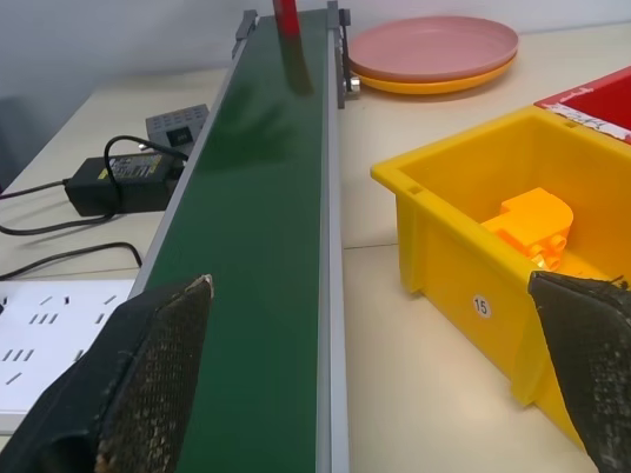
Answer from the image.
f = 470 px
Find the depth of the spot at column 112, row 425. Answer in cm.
6 centimetres
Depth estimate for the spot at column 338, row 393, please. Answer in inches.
6 inches
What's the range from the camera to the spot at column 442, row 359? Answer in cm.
26 centimetres
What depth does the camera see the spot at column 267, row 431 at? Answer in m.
0.15 metres
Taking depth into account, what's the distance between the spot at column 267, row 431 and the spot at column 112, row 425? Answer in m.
0.10 metres
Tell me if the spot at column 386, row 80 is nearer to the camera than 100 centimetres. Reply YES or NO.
YES
